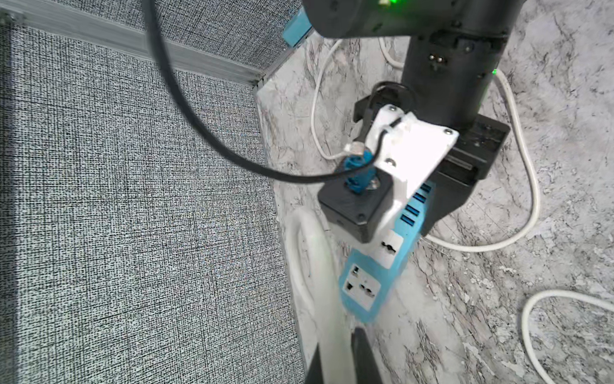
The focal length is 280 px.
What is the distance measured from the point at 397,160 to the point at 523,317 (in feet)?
1.022

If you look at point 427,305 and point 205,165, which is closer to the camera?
point 427,305

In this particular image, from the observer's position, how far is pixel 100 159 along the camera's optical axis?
21.64 inches

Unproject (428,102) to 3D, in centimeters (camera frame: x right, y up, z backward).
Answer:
(7.7, 5.3, -16.8)

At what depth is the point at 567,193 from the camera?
0.931ft

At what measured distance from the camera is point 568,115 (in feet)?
0.919

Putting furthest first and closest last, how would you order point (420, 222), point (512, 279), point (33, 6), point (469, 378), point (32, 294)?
point (33, 6)
point (32, 294)
point (469, 378)
point (512, 279)
point (420, 222)

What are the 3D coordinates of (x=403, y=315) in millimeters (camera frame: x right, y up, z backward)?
(158, -187, -444)

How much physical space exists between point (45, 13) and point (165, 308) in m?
0.527

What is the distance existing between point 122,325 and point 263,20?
62.3 centimetres

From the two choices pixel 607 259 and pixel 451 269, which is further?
pixel 451 269

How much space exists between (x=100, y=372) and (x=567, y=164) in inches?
27.91

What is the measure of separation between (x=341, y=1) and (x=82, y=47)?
660mm

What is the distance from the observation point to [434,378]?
1.337ft

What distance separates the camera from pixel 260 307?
0.657 m

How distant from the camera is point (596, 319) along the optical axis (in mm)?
270

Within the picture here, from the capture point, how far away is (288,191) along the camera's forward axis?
0.658m

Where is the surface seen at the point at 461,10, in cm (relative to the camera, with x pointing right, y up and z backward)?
(8.2, 9.0, -13.7)

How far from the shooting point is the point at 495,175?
337mm

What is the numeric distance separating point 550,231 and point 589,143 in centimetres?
9.9

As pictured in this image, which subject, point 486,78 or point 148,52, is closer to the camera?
point 486,78

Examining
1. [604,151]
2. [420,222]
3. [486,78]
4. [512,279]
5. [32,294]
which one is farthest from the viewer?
[32,294]

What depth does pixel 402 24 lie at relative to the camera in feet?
0.410
